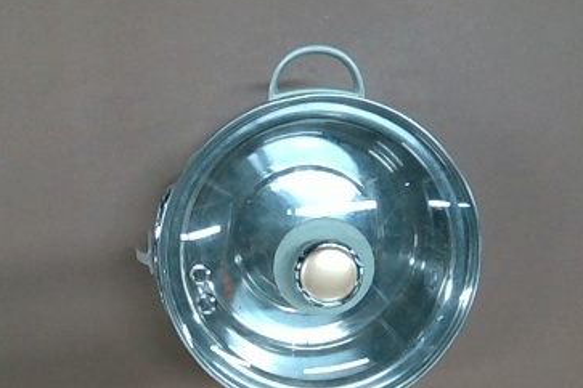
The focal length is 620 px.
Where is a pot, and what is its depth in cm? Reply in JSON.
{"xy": [317, 271], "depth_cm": 40.8}
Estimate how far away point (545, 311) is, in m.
0.614
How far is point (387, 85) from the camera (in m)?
0.575
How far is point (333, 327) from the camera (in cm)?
54.2
